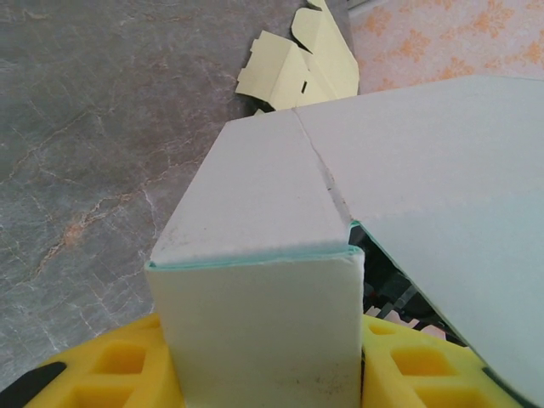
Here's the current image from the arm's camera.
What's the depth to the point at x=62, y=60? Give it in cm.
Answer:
22.3cm
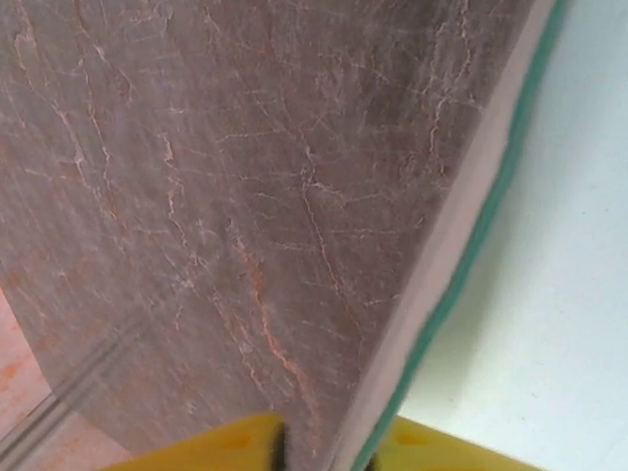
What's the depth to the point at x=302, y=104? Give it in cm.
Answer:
15.9cm
